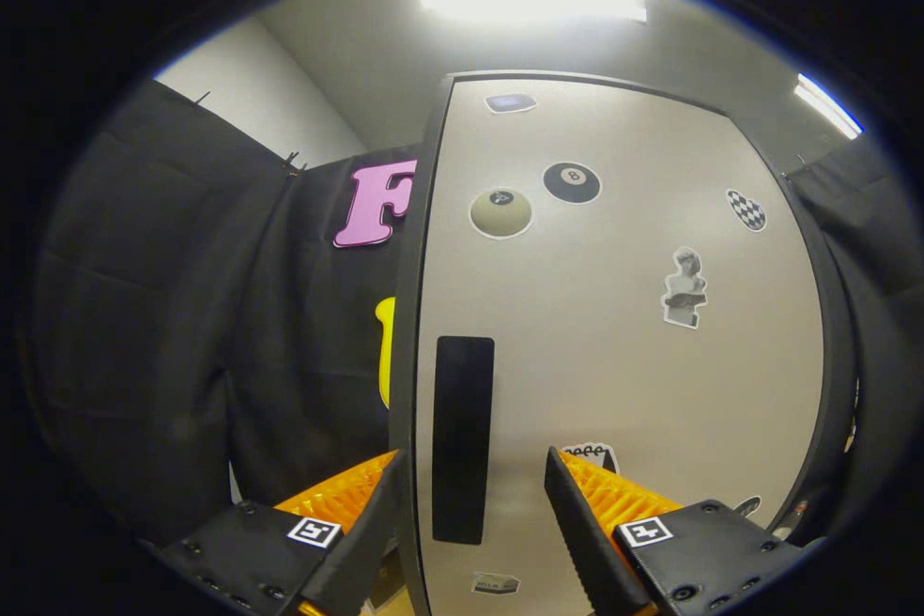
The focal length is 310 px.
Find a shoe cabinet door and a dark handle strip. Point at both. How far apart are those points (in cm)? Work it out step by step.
Shoe cabinet door: pixel (627, 377), depth ≈ 16.6 cm
Dark handle strip: pixel (463, 438), depth ≈ 16.5 cm
Difference across the image ≈ 10.4 cm
Depth difference = 16.6 - 16.5 = 0.1 cm
Total distance = √(difference across the image² + depth difference²) = √(10.4² + 0.1²) = 10.4 cm
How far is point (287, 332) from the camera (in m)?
0.728
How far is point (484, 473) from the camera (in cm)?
16.1
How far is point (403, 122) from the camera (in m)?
2.081
